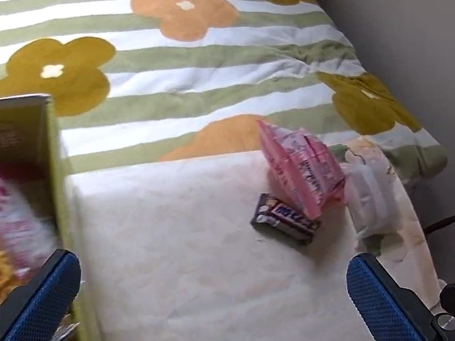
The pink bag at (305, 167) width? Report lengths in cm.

About 6 centimeters.

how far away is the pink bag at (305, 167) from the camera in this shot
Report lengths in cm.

About 30 centimeters.

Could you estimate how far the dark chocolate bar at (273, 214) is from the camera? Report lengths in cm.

About 33 centimeters.

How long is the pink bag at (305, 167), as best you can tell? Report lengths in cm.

About 10 centimeters.

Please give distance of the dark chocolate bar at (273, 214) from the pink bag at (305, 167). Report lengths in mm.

About 61 millimeters.

